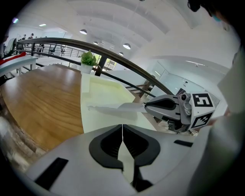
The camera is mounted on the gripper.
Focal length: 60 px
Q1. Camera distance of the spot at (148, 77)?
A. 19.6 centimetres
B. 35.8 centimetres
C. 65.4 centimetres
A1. C

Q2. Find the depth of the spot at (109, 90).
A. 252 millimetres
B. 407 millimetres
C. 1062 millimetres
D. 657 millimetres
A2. B

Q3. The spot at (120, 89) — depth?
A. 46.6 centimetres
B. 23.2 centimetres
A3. A

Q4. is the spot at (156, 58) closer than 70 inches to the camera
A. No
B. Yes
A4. A

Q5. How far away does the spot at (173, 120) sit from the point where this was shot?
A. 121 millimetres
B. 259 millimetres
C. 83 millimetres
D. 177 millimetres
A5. A

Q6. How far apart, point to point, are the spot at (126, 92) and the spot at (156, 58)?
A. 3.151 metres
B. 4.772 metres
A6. A

